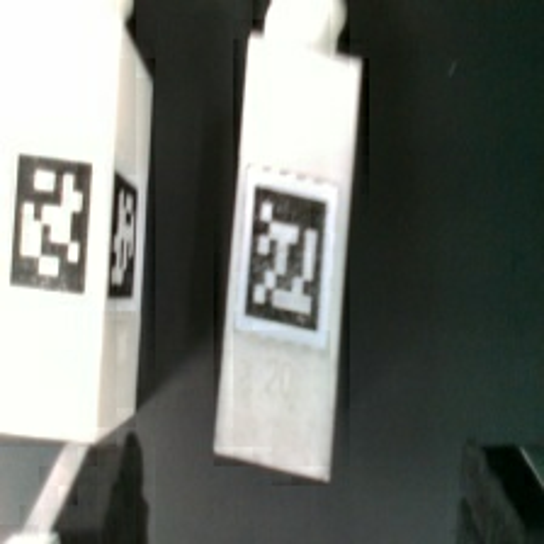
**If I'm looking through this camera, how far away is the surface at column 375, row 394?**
About 0.133 metres

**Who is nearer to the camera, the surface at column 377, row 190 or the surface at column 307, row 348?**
The surface at column 307, row 348

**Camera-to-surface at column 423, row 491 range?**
About 0.130 metres

